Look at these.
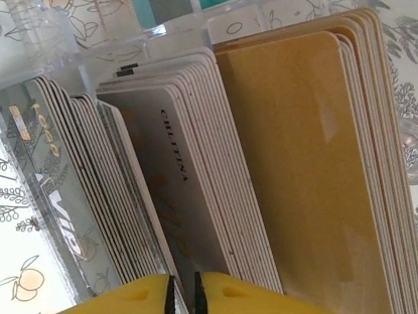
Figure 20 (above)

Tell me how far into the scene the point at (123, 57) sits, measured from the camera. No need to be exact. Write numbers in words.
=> Fifteen centimetres
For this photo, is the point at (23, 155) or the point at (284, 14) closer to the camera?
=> The point at (23, 155)
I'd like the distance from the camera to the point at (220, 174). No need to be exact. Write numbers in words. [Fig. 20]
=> Nine centimetres
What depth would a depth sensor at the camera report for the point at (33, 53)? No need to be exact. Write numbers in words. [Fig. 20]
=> Fourteen centimetres
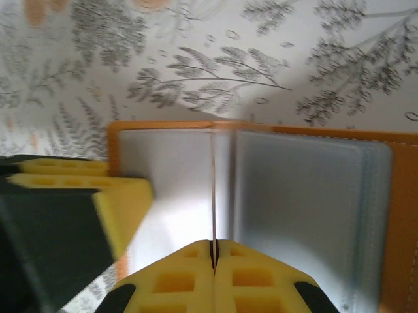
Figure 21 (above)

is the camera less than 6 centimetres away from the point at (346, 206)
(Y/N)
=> N
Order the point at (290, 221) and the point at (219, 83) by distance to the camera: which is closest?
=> The point at (290, 221)
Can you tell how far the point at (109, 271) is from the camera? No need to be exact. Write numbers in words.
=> Twenty-two centimetres
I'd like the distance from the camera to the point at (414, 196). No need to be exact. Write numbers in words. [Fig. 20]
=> Twenty-four centimetres
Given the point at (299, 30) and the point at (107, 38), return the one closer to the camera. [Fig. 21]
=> The point at (299, 30)
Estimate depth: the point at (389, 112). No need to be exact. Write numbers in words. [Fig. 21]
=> Ten centimetres
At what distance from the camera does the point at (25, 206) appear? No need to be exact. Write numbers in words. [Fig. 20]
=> Fourteen centimetres
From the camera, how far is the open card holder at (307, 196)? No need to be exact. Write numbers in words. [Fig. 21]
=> Ten centimetres
